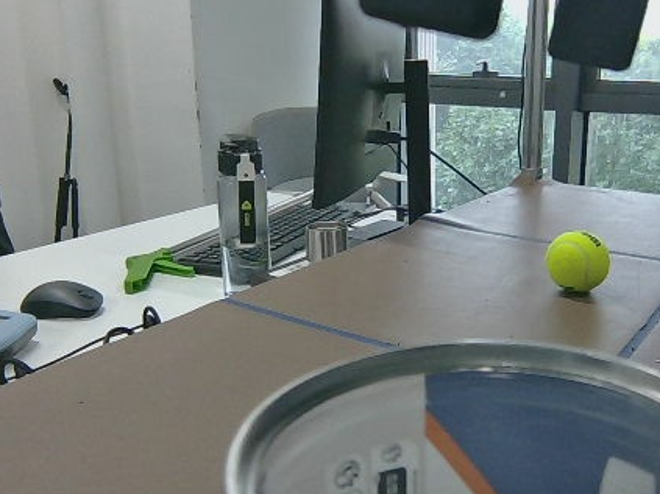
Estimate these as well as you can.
The tennis ball: how wide? Round it.
6 centimeters
